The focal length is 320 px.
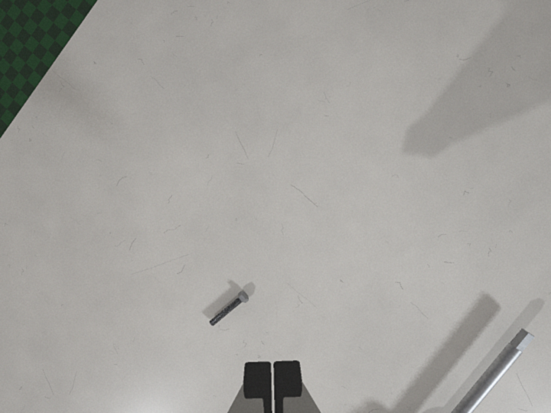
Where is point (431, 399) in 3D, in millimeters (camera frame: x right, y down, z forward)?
(87, 108, 177)

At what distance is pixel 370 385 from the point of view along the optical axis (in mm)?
182

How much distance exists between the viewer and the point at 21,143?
0.696 ft

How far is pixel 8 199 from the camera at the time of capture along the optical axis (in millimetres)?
215

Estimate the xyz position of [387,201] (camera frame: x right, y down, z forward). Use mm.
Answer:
(63, -3, 178)

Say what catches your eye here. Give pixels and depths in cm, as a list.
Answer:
- bolt (229, 307): 18.8 cm

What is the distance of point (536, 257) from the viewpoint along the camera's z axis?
0.167 meters

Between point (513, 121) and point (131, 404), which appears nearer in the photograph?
point (513, 121)

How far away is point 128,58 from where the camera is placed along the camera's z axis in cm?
19.9

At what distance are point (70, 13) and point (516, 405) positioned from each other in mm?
1340

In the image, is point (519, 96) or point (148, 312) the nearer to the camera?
point (519, 96)

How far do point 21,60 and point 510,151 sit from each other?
53.42 inches

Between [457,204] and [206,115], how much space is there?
153 mm

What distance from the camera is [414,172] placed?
0.176m

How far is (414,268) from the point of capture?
17.7 centimetres

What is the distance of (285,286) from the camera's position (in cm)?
18.8

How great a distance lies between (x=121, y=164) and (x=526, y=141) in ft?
0.765
